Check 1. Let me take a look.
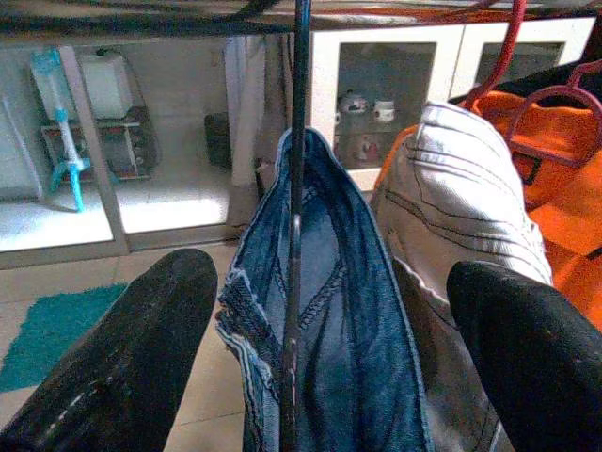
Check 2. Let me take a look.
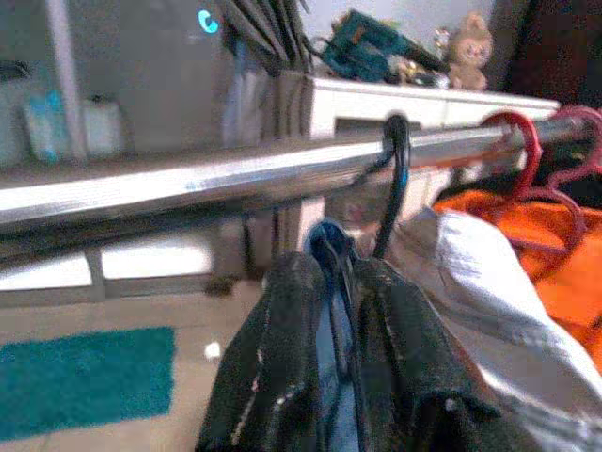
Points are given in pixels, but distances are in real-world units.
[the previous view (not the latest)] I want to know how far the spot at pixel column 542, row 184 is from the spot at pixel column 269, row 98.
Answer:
33.8 inches
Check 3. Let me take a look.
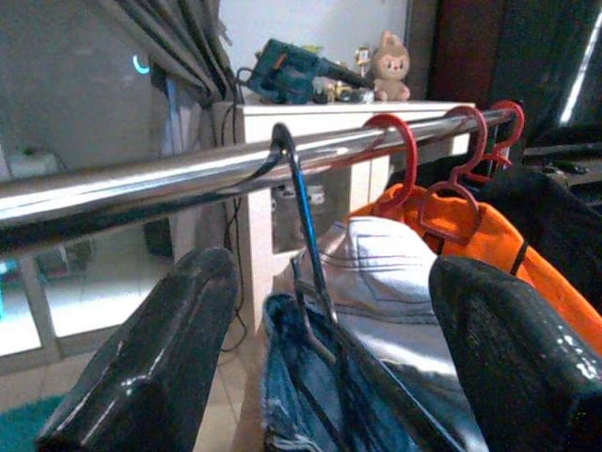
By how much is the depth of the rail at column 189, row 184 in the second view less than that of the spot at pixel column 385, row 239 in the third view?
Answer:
4.7 inches
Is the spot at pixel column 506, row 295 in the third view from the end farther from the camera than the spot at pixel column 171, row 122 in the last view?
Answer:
nope
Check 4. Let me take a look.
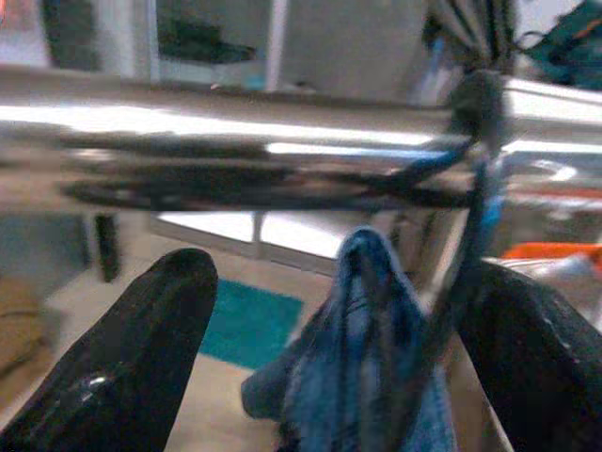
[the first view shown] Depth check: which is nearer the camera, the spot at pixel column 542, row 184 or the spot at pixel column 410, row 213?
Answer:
the spot at pixel column 410, row 213
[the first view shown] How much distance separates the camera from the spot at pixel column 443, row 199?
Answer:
7.0 inches
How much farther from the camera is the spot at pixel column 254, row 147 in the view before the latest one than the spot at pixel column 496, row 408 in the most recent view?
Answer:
3.2 inches
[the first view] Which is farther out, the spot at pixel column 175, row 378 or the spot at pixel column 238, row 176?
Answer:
the spot at pixel column 238, row 176
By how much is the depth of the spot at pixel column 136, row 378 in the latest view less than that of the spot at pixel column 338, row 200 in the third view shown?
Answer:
37.8 inches
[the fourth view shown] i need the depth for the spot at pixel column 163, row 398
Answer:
2.7 inches
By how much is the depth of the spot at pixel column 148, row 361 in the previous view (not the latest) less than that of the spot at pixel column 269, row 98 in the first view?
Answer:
39.7 inches
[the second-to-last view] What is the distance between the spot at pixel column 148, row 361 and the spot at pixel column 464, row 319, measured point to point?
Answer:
2.6 inches
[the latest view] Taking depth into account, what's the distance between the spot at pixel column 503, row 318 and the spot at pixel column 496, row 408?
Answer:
0.7 inches
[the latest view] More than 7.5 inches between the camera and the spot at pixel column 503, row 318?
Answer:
nope
